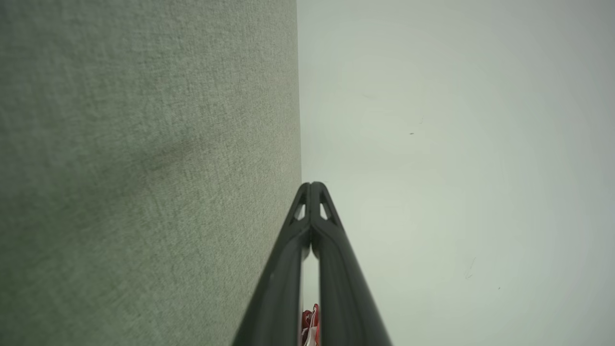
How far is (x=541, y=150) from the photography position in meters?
0.409
